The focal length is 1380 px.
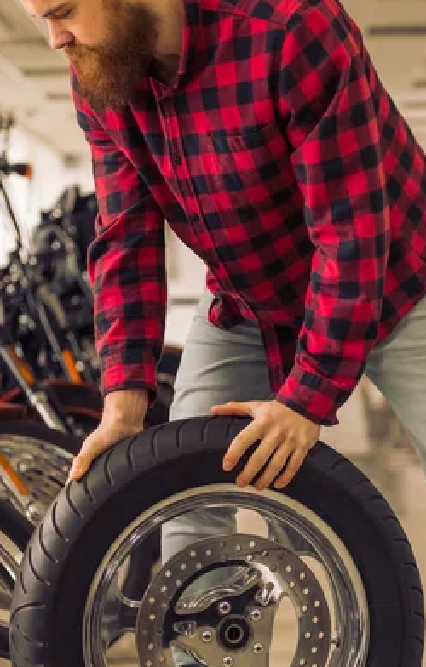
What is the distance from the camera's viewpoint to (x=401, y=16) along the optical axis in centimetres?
1316

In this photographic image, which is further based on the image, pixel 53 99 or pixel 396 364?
pixel 53 99

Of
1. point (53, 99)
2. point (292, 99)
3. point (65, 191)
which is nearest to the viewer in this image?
point (292, 99)

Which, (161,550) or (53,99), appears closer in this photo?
(161,550)

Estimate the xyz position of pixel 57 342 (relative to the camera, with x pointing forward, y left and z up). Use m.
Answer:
(4.82, 0.55, -0.03)

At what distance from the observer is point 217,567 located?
7.09ft

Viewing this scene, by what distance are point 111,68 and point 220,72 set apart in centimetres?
16

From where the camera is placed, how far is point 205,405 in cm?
241

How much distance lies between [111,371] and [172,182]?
35 centimetres

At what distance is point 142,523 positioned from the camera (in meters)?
2.11

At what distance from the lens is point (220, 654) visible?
2.15 meters

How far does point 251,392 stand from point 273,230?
0.35 metres

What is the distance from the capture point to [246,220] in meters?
2.18

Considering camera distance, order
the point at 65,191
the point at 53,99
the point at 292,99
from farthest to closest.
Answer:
the point at 53,99, the point at 65,191, the point at 292,99

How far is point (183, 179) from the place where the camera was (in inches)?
85.4

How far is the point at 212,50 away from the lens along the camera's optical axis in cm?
209

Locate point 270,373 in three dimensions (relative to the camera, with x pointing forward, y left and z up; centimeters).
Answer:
(239, -10, -7)

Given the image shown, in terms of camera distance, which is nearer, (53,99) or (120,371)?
(120,371)

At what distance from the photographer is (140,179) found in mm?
2354

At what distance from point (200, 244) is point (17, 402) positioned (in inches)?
79.9

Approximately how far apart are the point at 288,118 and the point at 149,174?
32 centimetres

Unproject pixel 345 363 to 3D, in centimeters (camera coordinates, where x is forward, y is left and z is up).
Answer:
(206, -20, -4)

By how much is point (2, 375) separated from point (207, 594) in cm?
229
